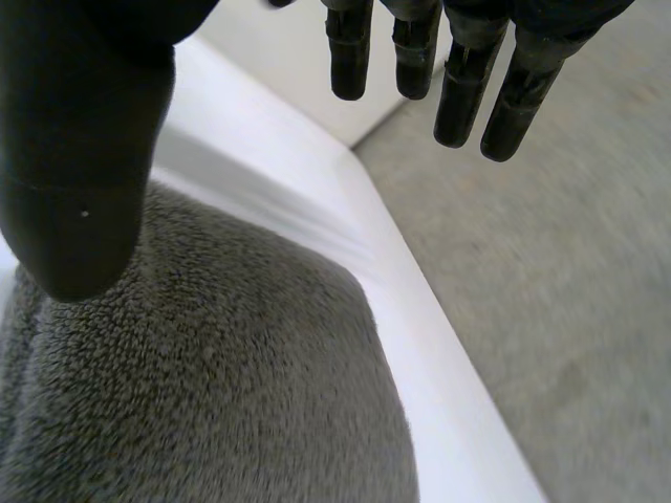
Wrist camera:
pixel column 611, row 63 camera depth: 608 mm
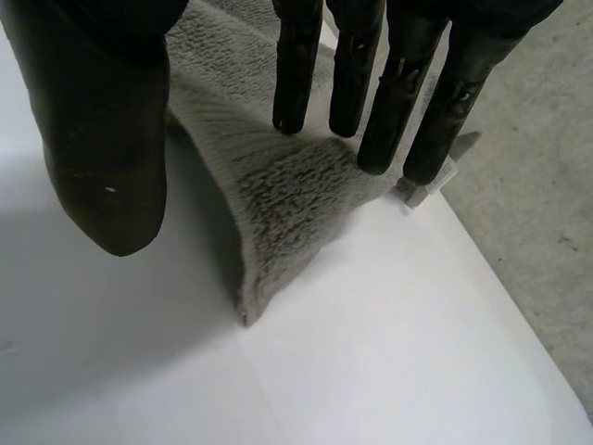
pixel column 253, row 386 camera depth: 200 mm
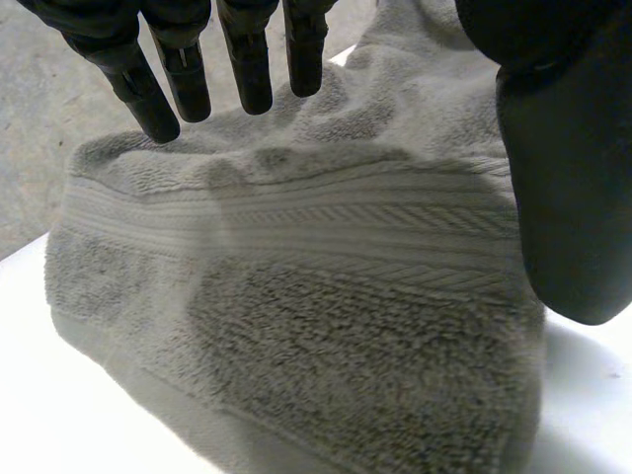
pixel column 35, row 242 camera depth: 567 mm
